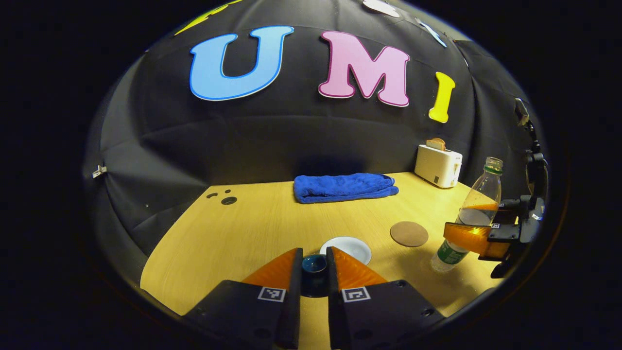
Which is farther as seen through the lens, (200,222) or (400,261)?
(200,222)

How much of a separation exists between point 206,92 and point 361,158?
2.000 feet

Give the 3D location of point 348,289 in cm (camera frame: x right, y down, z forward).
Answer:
(1.9, 7.1, 6.6)

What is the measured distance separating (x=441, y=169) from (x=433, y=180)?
3.16 inches

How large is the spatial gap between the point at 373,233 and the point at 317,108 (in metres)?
0.426

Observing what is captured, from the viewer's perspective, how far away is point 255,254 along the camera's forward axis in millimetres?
255

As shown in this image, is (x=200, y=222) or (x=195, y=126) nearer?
(x=200, y=222)

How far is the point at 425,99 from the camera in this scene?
456 mm

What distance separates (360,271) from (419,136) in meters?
0.698

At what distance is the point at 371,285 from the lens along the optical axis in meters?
0.067

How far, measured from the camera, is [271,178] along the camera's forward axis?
593 mm

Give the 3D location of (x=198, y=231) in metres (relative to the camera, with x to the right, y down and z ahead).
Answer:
(-0.288, 0.150, 0.293)

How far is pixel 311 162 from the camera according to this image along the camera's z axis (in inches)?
22.46

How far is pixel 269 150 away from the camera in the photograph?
51.3 cm

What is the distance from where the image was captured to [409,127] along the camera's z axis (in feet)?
1.734

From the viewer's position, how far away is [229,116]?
400mm

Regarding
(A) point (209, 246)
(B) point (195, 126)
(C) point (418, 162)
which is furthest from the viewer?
(C) point (418, 162)

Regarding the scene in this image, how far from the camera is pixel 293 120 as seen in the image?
0.458 meters

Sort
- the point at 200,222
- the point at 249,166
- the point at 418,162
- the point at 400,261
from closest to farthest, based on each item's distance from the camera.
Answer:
the point at 400,261 < the point at 200,222 < the point at 249,166 < the point at 418,162

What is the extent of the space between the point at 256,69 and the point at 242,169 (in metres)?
0.402

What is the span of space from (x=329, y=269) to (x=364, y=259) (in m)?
0.138

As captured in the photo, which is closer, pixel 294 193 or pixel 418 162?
pixel 294 193

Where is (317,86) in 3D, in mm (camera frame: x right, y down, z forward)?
(9, -318, 402)
